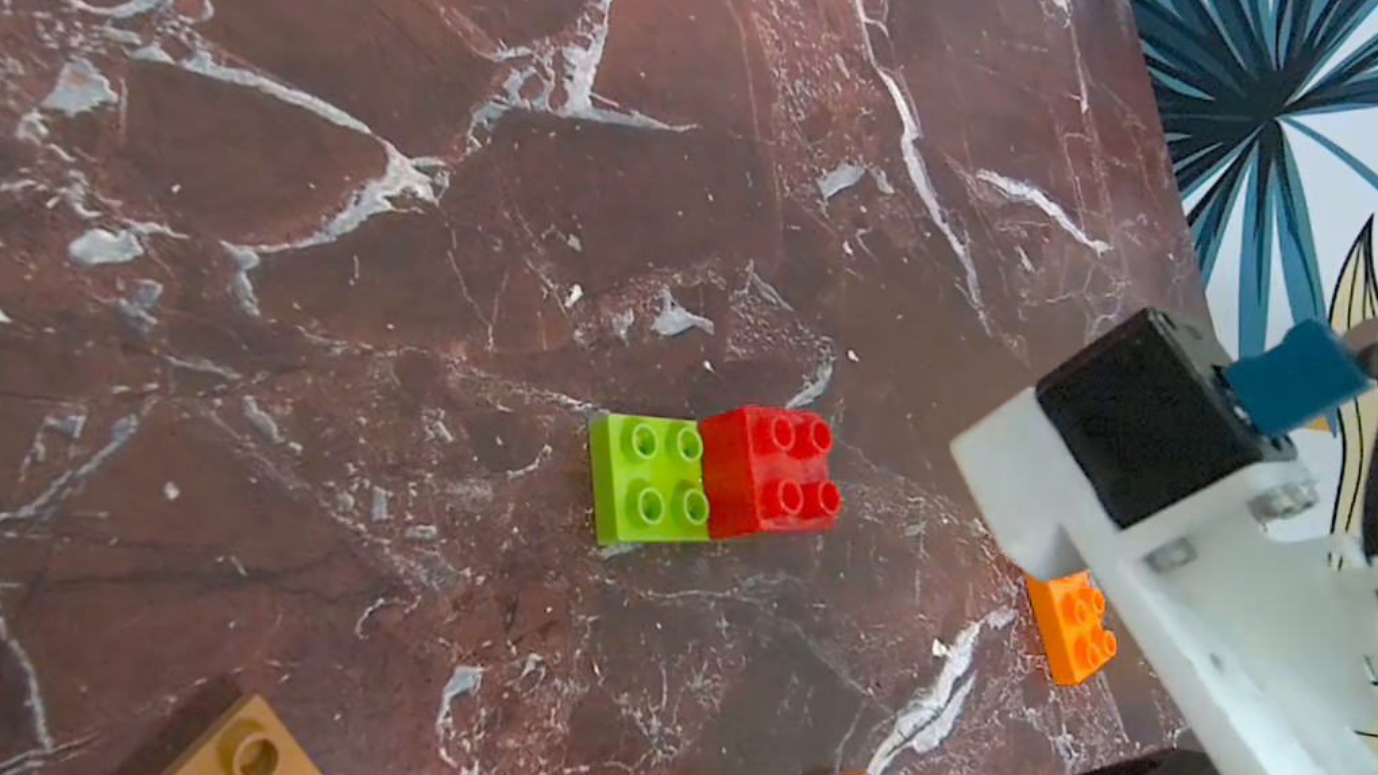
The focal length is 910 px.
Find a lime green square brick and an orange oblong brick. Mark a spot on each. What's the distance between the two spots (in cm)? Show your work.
Lime green square brick: at (651, 502), depth ≈ 24.0 cm
Orange oblong brick: at (1075, 632), depth ≈ 36.1 cm
Difference across the image ≈ 19.0 cm
Depth difference = 36.1 - 24.0 = 12.1 cm
Distance = √(difference across the image² + depth difference²) = √(19.0² + 12.1²) = 22.5 cm
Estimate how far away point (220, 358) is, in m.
0.192
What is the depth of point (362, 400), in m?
0.209
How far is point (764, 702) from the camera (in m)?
0.264
